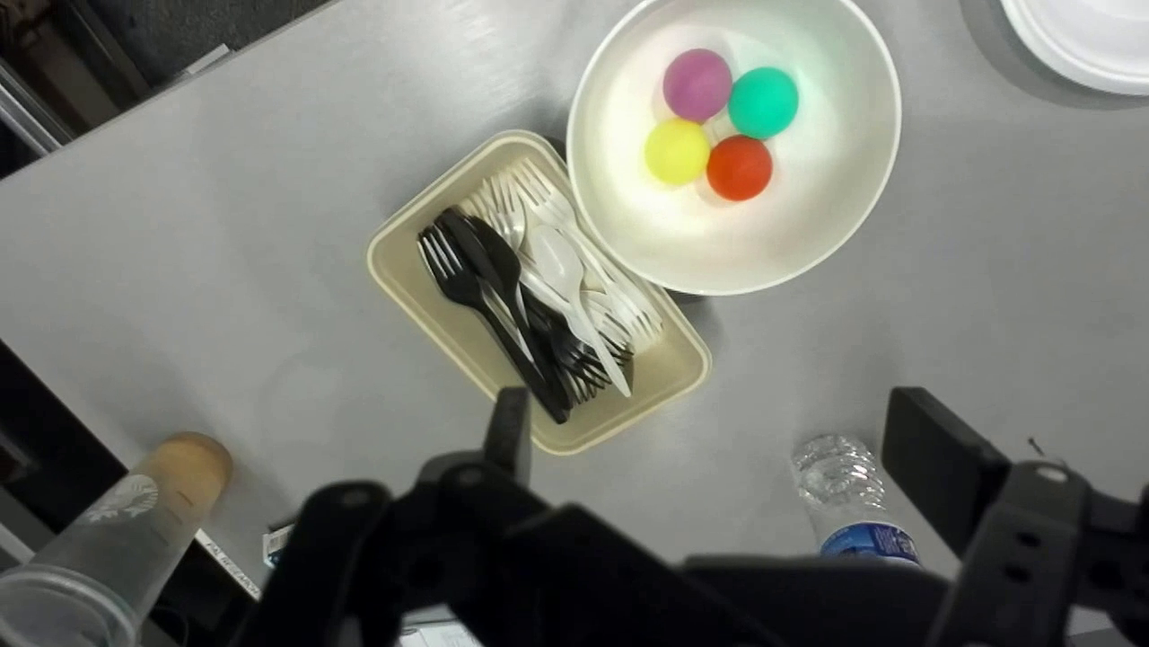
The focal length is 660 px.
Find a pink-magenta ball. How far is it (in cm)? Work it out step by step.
Location: (697, 84)
Edges: (667, 105), (727, 64)
Apparent size = sqrt((727 - 667)**2 + (105 - 64)**2) = 73 px
Real size ~ 3.9 cm
Depth = focal length * real size / apparent size = 660 * 3.9 / 73 = 35.3 cm
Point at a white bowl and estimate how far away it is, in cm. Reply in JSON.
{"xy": [836, 210], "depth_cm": 38.4}
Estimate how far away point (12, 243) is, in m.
0.493
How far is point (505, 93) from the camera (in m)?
0.420
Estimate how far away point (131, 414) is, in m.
0.568
